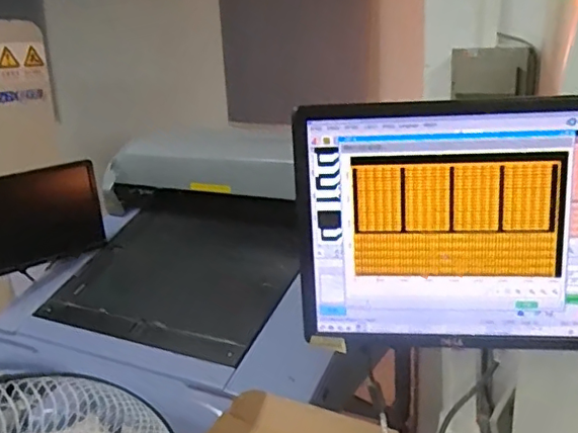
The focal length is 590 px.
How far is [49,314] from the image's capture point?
184.1 centimetres

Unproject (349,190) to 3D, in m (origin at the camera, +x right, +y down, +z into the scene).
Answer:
(0.073, -0.031, 0.710)

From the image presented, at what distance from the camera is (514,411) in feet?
2.746

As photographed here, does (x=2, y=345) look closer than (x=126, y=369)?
No

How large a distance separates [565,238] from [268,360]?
3.076 feet

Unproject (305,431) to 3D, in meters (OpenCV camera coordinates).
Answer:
(0.035, 0.457, 1.256)

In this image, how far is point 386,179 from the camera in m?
0.696

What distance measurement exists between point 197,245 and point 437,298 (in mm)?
1121

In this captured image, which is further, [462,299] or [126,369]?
[126,369]

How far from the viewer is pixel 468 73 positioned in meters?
1.487

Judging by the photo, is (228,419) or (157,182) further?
(157,182)

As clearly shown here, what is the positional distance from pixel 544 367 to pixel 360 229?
0.361 meters

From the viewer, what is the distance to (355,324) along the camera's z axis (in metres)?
0.749

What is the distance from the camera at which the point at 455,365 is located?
31.44 inches

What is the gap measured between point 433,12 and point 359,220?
1.118 m

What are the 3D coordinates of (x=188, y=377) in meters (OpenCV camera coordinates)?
(-0.242, 0.392, 1.448)

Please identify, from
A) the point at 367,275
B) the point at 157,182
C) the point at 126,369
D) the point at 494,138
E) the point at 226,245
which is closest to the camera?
the point at 494,138

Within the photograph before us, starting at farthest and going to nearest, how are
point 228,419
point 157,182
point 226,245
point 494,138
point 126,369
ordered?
point 157,182, point 226,245, point 126,369, point 228,419, point 494,138

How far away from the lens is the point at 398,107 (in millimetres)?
706

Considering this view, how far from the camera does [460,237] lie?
0.694 meters

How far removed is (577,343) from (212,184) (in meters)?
1.516

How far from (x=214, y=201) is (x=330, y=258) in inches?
58.70

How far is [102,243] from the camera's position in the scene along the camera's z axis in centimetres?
203.0
